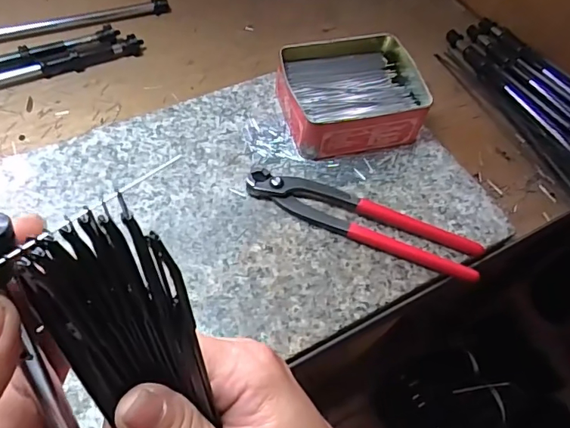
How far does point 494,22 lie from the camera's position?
1.953 feet

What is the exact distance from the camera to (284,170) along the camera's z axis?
0.429 meters

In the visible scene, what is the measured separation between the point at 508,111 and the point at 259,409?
46.0 centimetres

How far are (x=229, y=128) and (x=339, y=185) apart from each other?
11.5 centimetres

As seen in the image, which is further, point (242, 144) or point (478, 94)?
point (478, 94)

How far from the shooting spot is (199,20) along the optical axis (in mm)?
563

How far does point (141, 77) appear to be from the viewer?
50.6cm

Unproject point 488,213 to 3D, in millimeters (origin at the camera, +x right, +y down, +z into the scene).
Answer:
(178, 0, 424)

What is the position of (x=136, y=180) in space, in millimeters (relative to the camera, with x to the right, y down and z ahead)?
(-125, -28, 409)

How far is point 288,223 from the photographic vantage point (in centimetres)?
40.0

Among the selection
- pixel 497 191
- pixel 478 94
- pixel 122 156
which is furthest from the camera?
pixel 478 94

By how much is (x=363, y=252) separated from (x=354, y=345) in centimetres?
64.0

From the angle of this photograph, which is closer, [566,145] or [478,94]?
[566,145]

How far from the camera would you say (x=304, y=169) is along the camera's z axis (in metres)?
0.431

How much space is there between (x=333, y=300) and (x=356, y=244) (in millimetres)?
53

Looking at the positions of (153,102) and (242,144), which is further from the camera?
(153,102)

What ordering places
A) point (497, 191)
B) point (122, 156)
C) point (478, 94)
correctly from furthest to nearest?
point (478, 94) > point (497, 191) > point (122, 156)

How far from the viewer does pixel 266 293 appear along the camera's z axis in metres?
0.366

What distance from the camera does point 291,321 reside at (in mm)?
356

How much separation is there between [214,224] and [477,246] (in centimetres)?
21.4

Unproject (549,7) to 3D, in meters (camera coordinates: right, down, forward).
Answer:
(0.300, -0.233, 0.551)

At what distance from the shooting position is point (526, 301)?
0.951m

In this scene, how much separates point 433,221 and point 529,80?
9.44 inches
